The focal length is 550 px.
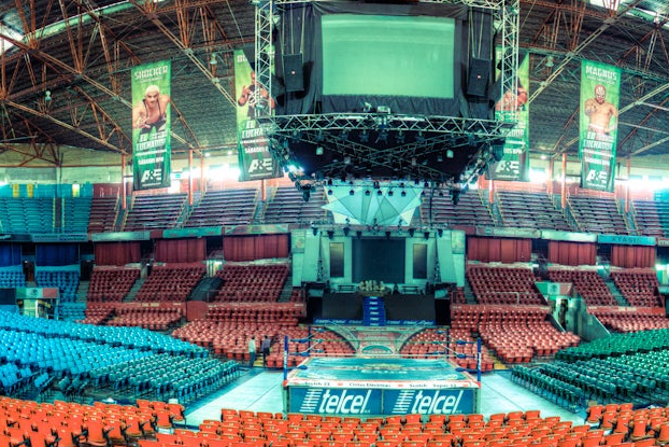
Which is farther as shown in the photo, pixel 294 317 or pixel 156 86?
pixel 294 317

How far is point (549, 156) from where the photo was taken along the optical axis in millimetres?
39772

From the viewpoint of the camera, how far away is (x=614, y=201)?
40464 millimetres

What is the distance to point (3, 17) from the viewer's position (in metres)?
28.2

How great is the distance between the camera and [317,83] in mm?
14163

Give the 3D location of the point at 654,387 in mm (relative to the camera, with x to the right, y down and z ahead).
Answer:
(10135, 5166, 15567)

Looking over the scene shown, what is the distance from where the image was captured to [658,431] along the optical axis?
900 cm

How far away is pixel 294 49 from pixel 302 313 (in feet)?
64.1

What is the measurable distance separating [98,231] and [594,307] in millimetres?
36607

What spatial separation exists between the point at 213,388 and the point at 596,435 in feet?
45.5

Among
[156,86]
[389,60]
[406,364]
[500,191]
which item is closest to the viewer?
[389,60]

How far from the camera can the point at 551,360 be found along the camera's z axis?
78.6 feet

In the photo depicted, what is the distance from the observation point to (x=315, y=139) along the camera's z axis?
15337 millimetres

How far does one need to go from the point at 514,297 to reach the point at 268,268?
1606 centimetres

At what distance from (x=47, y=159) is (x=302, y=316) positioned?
2784 cm

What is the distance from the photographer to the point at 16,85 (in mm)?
35092

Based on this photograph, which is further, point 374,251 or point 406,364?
point 374,251

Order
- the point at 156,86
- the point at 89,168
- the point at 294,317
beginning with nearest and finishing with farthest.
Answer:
the point at 156,86 → the point at 294,317 → the point at 89,168

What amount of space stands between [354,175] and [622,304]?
2626 cm

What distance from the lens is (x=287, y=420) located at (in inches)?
481

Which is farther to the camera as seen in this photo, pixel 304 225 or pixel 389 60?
pixel 304 225

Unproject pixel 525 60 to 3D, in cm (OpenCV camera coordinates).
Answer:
(782, -651, 2163)

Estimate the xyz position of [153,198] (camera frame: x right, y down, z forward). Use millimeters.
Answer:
(-13551, -1692, 45498)
